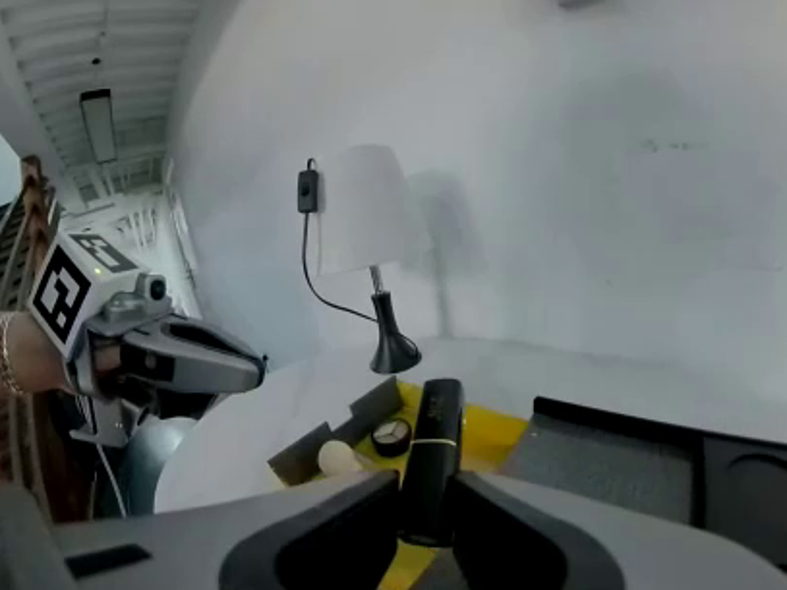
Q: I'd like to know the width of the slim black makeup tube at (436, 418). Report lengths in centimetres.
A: 2.2 centimetres
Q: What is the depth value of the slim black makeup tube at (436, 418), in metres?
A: 0.130 metres
